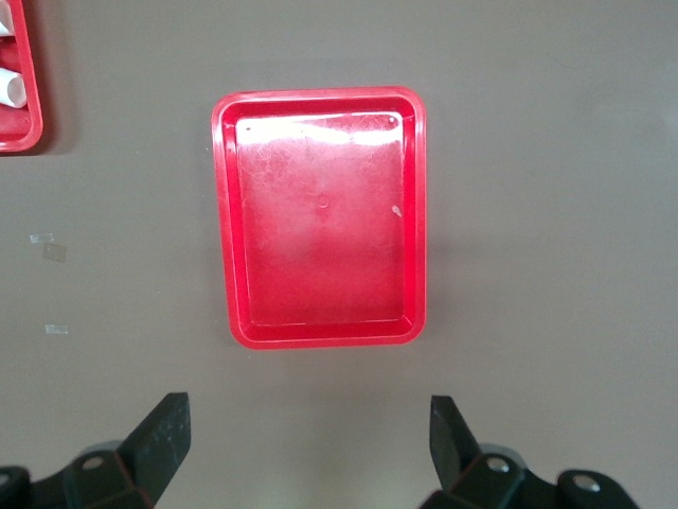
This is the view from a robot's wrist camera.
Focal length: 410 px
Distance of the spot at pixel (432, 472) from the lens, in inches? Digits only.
24.8
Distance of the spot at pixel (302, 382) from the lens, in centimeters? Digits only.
59.9
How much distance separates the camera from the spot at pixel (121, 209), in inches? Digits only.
21.6
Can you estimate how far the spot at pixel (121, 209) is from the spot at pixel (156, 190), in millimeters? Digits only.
55
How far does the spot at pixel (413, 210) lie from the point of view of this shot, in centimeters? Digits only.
53.1
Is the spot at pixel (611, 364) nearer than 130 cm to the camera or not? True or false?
true
